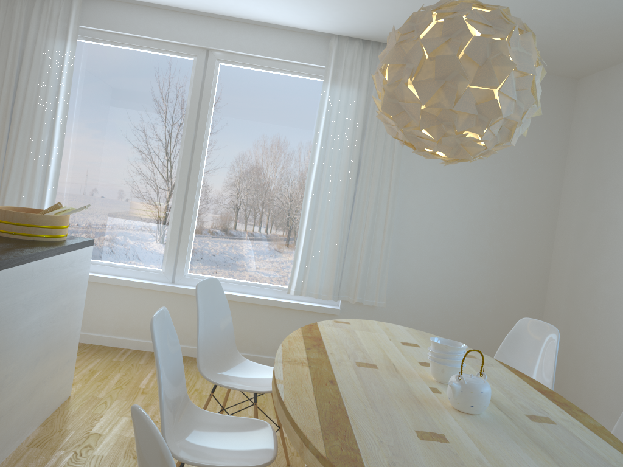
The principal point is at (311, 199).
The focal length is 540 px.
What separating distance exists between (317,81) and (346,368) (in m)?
2.83

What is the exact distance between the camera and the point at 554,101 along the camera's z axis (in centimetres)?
449

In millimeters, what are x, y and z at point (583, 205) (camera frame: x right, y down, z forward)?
(2096, 48, 4145)

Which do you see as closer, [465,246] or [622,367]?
[622,367]

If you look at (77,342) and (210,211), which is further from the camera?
(210,211)

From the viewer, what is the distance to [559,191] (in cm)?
449

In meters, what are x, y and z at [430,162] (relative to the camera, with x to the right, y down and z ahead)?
(0.98, -0.31, 4.42)

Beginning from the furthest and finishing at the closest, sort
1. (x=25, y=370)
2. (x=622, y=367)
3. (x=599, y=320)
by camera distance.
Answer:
(x=599, y=320) → (x=622, y=367) → (x=25, y=370)

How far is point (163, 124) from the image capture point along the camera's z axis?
4.36 m

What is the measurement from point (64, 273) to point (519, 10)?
3.02 metres

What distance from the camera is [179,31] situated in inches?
168

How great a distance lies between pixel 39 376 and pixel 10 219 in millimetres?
812

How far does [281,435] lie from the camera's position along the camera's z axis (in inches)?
109

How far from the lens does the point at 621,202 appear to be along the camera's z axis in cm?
370

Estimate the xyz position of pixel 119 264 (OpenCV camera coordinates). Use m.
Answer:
(-1.55, 0.52, 4.34)

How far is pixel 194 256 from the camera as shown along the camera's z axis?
4.39m

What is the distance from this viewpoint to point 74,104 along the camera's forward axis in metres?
4.31

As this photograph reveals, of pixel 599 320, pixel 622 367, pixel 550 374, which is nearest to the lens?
pixel 550 374

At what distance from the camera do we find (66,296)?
291 centimetres

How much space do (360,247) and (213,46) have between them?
1.99 m

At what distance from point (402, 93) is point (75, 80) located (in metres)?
3.32

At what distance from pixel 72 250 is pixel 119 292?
1448 mm

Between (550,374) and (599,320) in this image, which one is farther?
(599,320)
